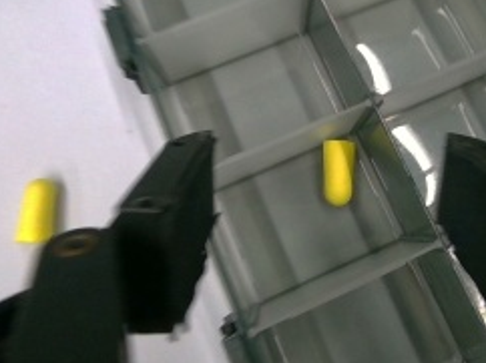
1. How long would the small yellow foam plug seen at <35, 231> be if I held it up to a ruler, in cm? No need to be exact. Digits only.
2
